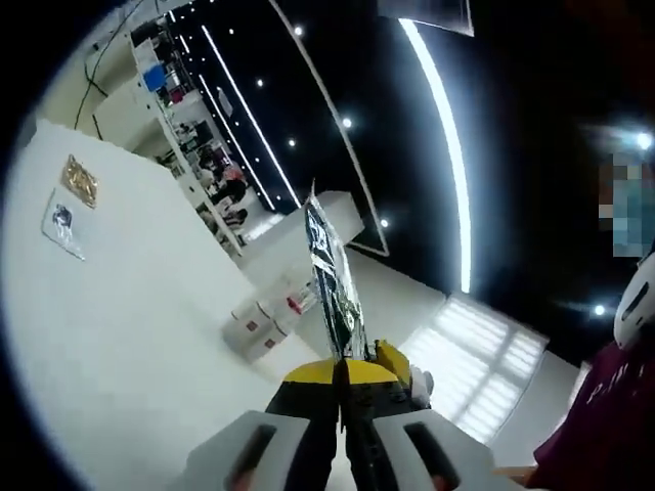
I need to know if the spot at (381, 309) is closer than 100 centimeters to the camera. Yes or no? No
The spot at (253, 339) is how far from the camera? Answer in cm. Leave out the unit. 30.1
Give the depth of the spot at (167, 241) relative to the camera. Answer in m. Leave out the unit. 0.290
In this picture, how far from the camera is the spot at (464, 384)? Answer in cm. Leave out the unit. 178.7
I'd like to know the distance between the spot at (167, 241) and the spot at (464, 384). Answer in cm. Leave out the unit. 265.7
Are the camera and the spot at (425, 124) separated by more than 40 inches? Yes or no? Yes
